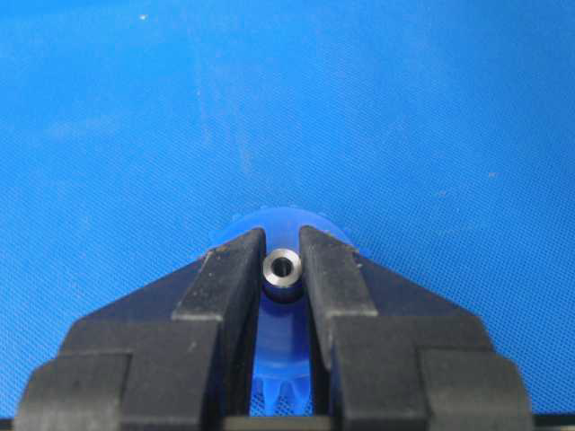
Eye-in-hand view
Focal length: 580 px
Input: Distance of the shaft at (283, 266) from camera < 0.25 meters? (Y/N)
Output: Y.
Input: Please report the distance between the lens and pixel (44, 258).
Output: 0.214 meters.
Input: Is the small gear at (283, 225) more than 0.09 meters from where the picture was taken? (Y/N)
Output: Y.
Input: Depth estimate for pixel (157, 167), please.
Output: 0.233 meters.
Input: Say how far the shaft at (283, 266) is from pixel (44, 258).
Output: 0.104 meters.
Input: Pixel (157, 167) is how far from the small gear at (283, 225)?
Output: 0.074 meters.
